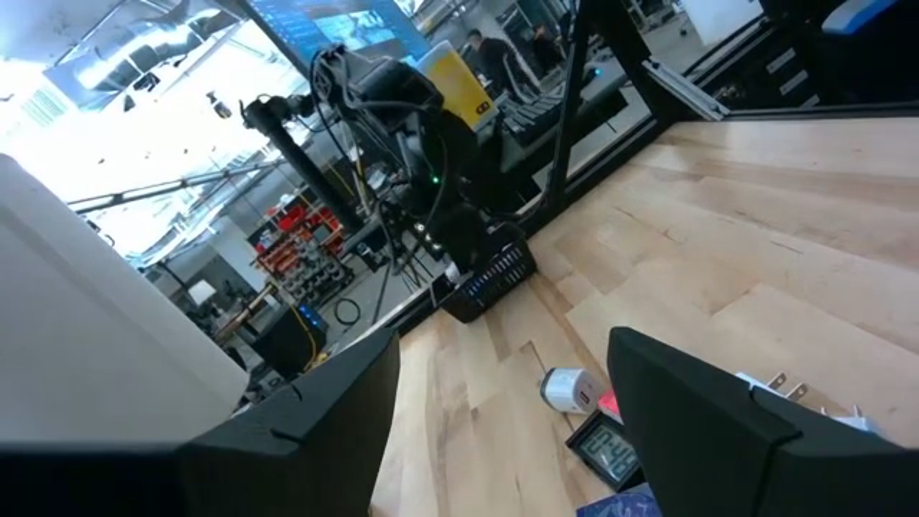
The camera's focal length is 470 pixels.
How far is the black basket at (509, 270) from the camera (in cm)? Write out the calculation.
True size ≈ 13.3 cm
Opposite edges: (451, 314), (529, 251)
Apparent size = √((529 - 451)² + (314 - 251)²) = 100 px
Depth = focal length × true size / apparent size = 470 × 13.3 / 100 = 62.5 cm
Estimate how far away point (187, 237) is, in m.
3.84
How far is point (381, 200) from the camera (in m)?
0.58
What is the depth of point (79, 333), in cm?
29.9
